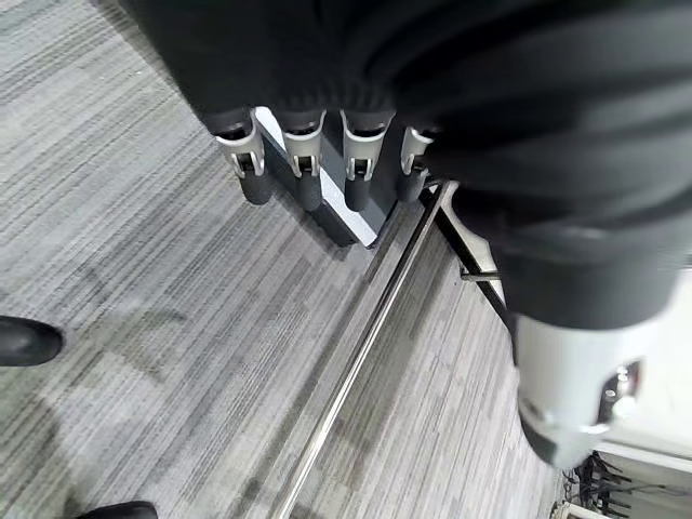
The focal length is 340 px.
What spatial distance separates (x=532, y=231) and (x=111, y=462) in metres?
0.70

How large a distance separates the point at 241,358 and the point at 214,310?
113 mm

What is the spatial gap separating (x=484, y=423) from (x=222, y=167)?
4.087ft

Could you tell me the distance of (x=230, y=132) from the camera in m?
0.12

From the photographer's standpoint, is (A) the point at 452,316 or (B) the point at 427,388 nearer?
(B) the point at 427,388

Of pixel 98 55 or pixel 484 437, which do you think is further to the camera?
pixel 484 437

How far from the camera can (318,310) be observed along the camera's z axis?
2.717 ft

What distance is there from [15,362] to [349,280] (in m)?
0.64

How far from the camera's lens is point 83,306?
53.4cm

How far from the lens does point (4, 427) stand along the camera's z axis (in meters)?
0.46

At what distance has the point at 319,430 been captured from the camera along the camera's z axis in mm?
597

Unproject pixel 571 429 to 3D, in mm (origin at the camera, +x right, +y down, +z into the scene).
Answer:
(42, 29, 66)

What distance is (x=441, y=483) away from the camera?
42.93 inches

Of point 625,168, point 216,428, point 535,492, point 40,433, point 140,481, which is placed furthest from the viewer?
point 535,492

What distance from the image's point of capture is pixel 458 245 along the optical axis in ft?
4.01

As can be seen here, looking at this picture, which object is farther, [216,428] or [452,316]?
[452,316]

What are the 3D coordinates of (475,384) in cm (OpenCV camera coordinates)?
(45.7, 39.2, 127.0)

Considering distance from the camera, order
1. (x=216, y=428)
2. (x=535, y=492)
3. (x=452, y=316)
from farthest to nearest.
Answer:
(x=535, y=492) → (x=452, y=316) → (x=216, y=428)

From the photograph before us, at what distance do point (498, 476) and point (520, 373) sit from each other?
1554 millimetres

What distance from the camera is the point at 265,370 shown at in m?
0.72

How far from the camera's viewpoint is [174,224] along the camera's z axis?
62.9 cm

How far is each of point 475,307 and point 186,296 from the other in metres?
1.05

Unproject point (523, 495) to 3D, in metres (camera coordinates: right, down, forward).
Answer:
(0.733, 0.929, 1.457)
